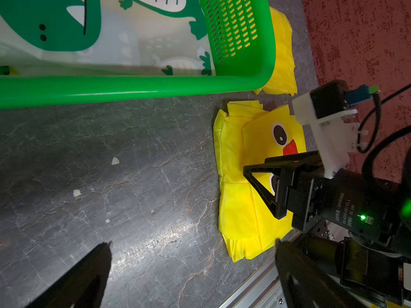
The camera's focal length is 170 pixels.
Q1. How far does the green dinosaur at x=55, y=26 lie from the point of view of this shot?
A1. 13.9 centimetres

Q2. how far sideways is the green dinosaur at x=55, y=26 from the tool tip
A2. Left: 11.1 centimetres

